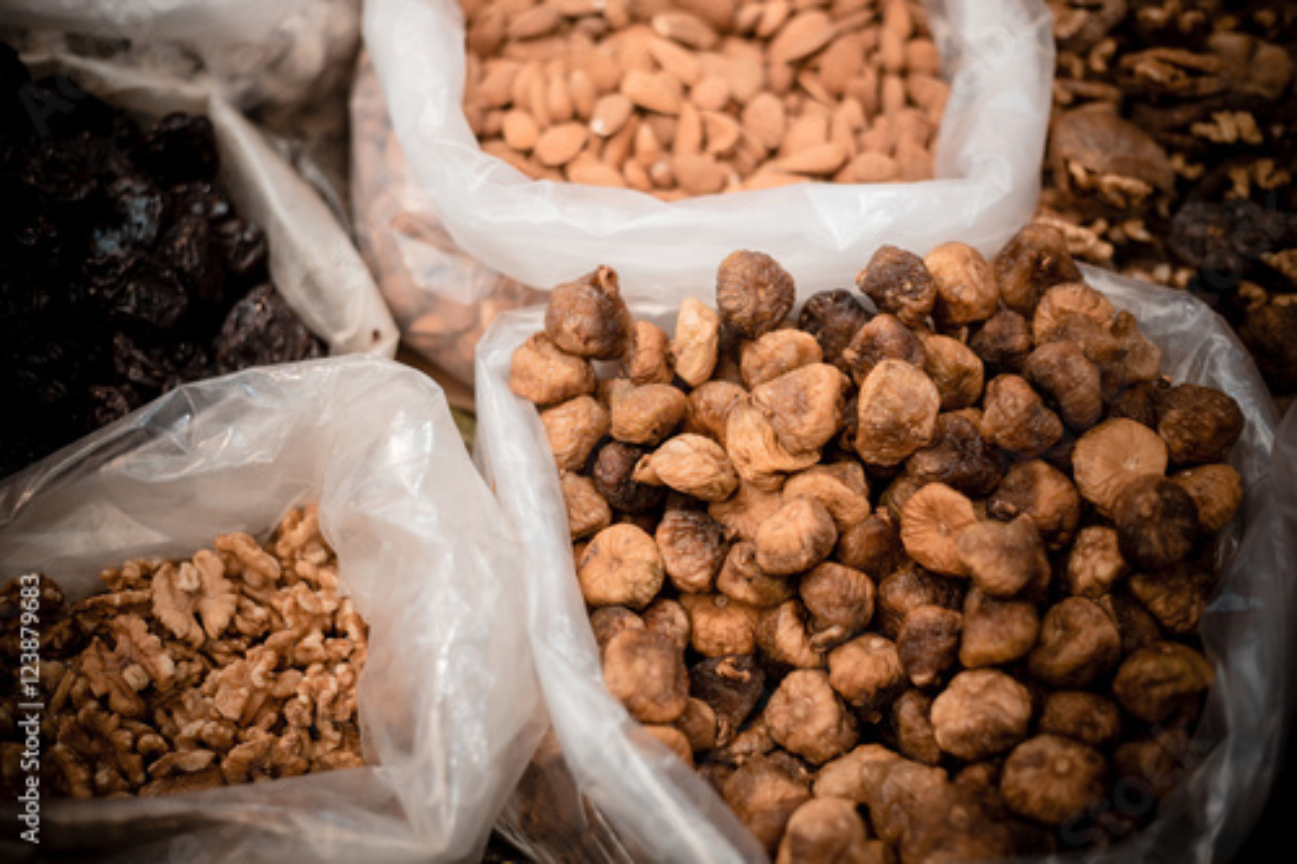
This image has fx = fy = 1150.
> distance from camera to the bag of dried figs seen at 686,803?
37.6 cm
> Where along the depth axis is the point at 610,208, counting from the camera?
48.4 cm
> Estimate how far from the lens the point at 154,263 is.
49.2 cm
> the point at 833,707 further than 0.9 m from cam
No
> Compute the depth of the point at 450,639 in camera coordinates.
40.2 cm
